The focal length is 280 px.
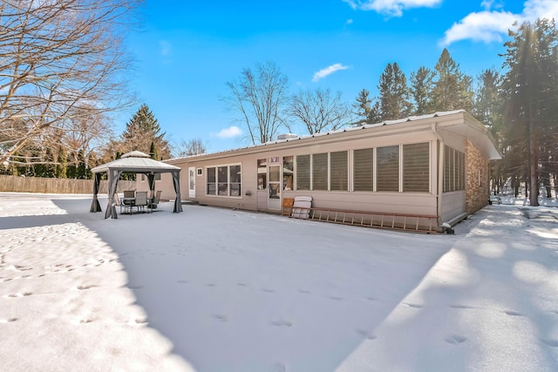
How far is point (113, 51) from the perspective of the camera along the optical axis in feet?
21.4

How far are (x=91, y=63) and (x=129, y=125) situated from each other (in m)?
29.8

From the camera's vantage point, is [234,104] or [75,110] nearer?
[75,110]

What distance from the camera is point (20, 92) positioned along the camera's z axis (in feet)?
26.1

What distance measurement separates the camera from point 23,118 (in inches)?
354

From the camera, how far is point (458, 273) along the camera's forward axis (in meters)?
3.77

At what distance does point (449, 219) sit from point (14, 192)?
30.4m

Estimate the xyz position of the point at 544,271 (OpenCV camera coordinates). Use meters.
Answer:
(3.62, 1.17, 3.81)

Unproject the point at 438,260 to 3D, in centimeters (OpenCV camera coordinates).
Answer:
(249, 117, 434)

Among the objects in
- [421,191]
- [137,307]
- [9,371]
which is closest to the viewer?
[9,371]

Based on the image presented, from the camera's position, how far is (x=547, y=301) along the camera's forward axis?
2881 millimetres

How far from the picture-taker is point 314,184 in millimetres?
9195

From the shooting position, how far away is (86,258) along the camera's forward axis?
4.51m

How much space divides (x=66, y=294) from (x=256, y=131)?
2426cm

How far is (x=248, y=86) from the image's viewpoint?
82.6 feet

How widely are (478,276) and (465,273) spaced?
0.14 metres

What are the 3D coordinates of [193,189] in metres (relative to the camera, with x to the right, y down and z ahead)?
(-4.59, 0.19, 15.05)

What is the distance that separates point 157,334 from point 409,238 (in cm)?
539

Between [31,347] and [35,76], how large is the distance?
6117 mm

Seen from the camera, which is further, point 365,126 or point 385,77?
point 385,77

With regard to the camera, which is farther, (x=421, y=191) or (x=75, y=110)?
(x=75, y=110)

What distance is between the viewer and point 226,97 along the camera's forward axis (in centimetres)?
2530

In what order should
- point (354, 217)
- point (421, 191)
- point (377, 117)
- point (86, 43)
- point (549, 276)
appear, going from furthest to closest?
point (377, 117) → point (354, 217) → point (421, 191) → point (86, 43) → point (549, 276)
